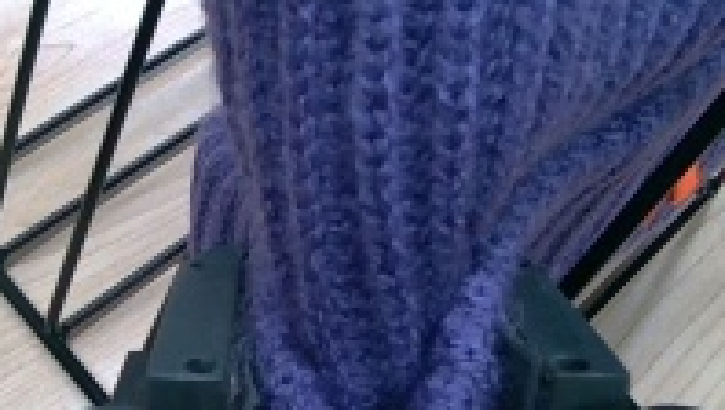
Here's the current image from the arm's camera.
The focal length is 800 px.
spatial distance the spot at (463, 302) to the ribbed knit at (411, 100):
2 centimeters.
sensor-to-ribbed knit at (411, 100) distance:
8 centimeters.
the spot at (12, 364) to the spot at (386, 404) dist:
15 centimeters.
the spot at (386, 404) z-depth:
8 centimeters.
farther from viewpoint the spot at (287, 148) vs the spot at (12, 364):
The spot at (12, 364).
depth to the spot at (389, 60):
8 centimeters.
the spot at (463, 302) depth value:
9 centimeters.
